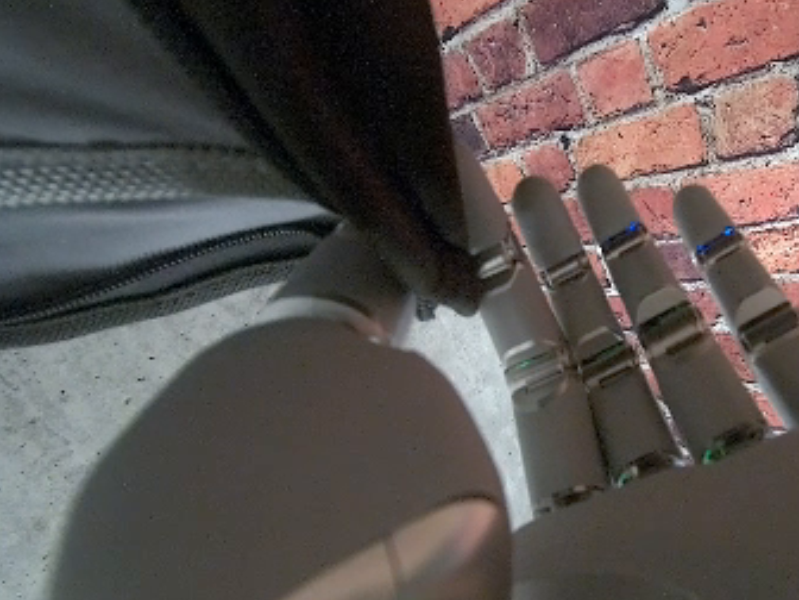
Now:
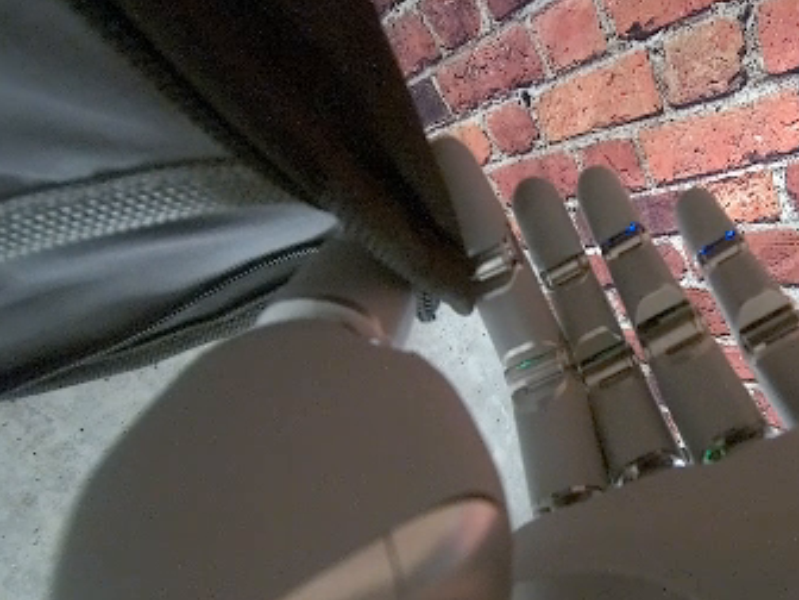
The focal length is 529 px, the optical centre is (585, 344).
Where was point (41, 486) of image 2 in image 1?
[54, 511]
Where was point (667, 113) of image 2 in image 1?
[713, 164]
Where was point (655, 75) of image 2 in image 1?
[702, 127]
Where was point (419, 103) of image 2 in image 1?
[458, 135]
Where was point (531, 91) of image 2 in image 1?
[570, 135]
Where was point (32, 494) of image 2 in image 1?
[44, 518]
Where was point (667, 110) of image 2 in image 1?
[713, 162]
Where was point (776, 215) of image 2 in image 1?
out of view
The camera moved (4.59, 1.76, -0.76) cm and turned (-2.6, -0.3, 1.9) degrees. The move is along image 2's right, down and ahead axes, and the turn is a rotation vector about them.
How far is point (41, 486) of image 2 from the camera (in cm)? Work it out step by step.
In image 1: (54, 511)
Lens distortion: small, but non-square pixels can throw off triangulation
Depth ≈ 69.1 cm
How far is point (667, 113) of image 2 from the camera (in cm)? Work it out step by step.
In image 1: (713, 164)
Lens distortion: small, but non-square pixels can throw off triangulation
Depth ≈ 54.8 cm
